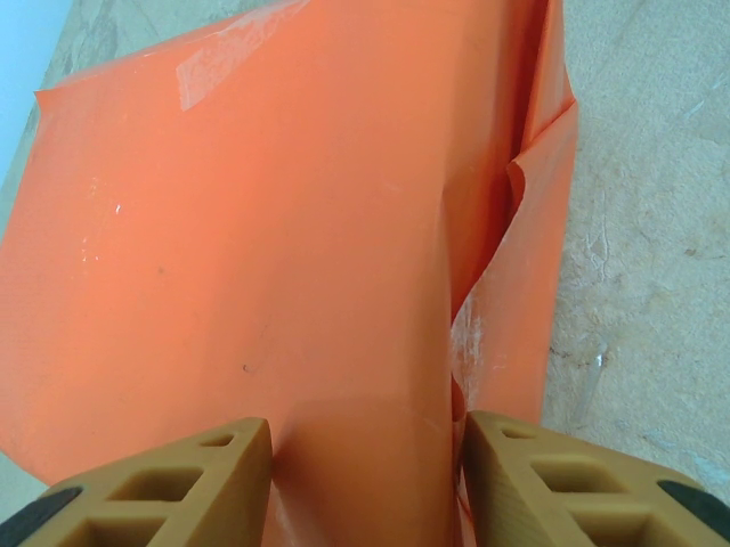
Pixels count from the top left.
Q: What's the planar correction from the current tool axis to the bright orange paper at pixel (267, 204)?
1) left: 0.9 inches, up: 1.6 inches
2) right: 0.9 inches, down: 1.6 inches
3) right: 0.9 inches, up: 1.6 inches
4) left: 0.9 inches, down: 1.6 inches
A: 1)
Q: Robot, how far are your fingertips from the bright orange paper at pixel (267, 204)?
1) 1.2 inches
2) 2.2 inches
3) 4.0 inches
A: 2)
